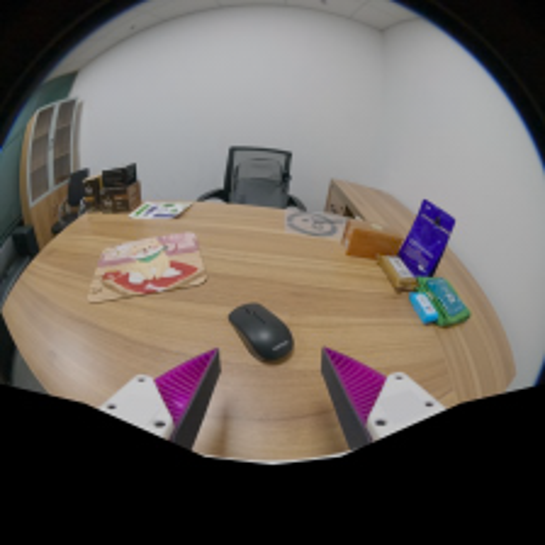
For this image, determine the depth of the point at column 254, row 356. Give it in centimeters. about 27.4 centimeters
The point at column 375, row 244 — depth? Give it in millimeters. about 498 millimeters
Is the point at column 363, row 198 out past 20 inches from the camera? yes
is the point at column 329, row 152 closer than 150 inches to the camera yes
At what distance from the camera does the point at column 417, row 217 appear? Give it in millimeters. about 463 millimeters
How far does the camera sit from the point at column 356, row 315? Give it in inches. about 14.1 inches
